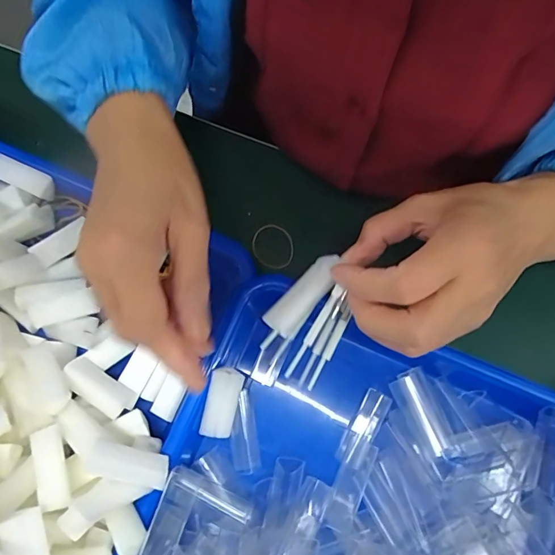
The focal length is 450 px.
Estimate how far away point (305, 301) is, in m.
0.259
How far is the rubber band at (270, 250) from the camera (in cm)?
34.7
